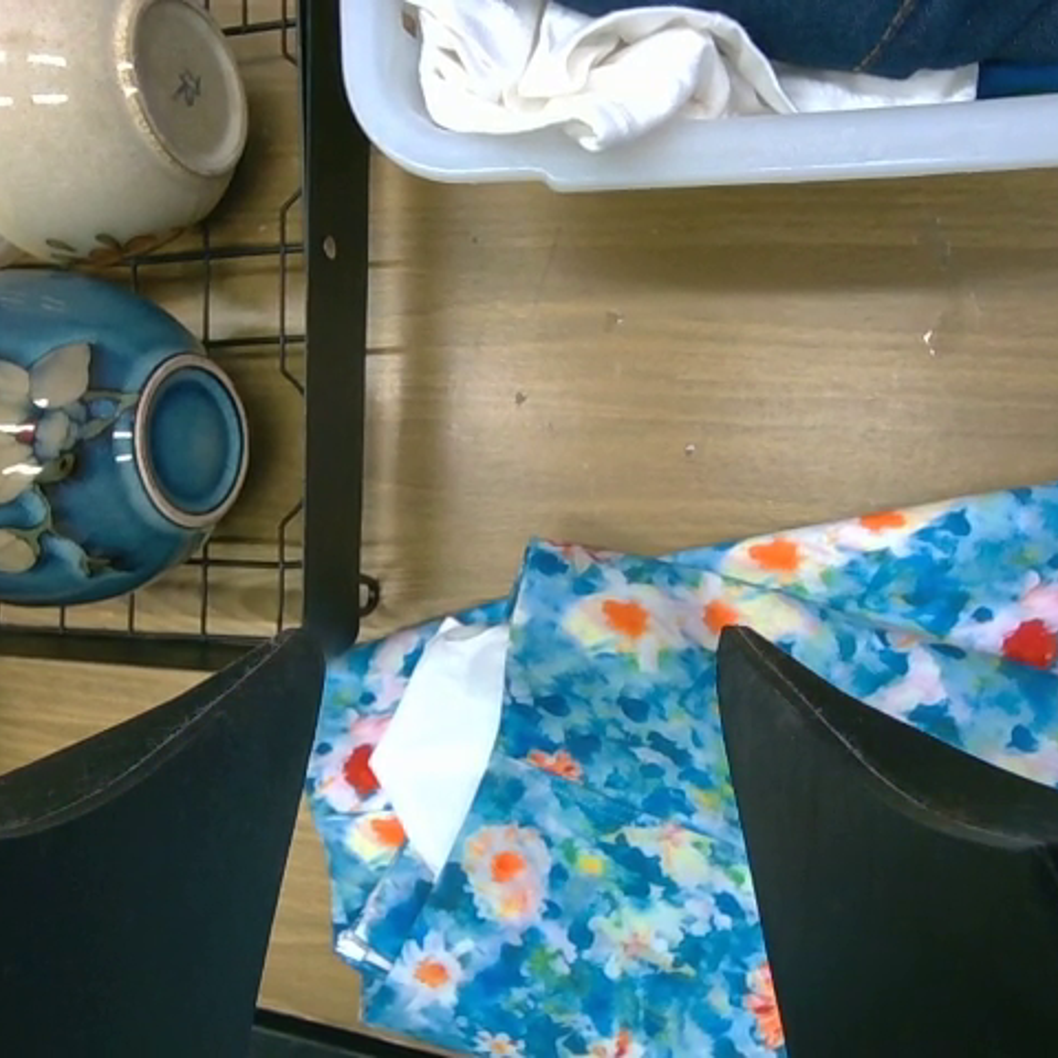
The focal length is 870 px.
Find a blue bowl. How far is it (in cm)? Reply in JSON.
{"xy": [67, 430], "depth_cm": 26.6}
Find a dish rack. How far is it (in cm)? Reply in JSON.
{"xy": [276, 571], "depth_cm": 37.7}
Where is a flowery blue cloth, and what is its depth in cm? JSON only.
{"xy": [1056, 629], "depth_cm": 30.3}
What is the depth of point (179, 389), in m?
0.296
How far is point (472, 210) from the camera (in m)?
0.353
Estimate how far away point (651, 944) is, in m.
0.328
